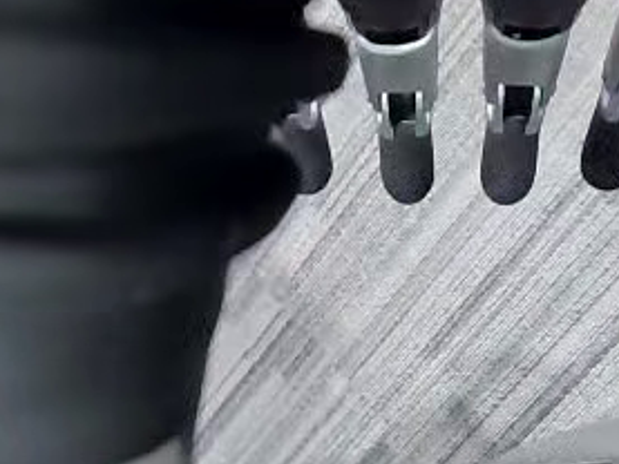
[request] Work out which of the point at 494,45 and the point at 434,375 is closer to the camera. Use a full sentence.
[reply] Measured from the camera, the closer of the point at 494,45 and the point at 434,375 is the point at 494,45.
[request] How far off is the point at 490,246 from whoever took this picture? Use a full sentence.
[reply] By my estimate, the point at 490,246 is 61.8cm from the camera.
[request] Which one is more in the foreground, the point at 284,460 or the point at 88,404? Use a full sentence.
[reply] Checking the point at 284,460 against the point at 88,404, the one with less depth is the point at 88,404.
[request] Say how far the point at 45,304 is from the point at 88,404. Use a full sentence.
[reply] The point at 88,404 lies at a distance from the point at 45,304 of about 1.2cm.
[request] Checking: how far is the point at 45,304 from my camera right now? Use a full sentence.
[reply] The z-distance from the camera to the point at 45,304 is 5.6cm.
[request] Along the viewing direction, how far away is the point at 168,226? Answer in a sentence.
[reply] The distance between the camera and the point at 168,226 comes out to 5.7cm.
